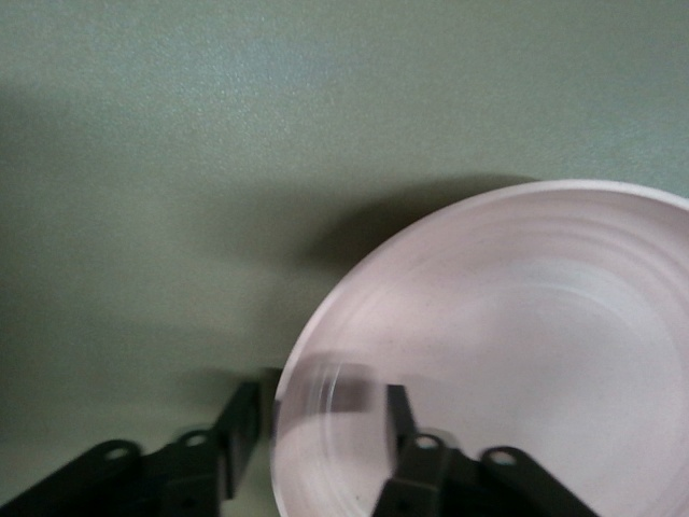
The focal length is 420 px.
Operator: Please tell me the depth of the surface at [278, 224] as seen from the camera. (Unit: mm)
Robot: 154 mm.
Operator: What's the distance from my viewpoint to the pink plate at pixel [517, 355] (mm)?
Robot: 167 mm.
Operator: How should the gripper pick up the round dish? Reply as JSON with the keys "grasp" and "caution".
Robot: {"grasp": "Pinch the rim with one finger inside the dish and the other outside", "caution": "Lift slowly and keep it level so it doesn't tip or slip"}
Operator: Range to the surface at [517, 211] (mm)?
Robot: 152 mm.
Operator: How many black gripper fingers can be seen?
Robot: Two gripper fingers
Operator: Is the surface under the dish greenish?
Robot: Yes, the surface is a greyish green.
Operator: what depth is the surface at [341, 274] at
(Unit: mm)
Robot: 159 mm.
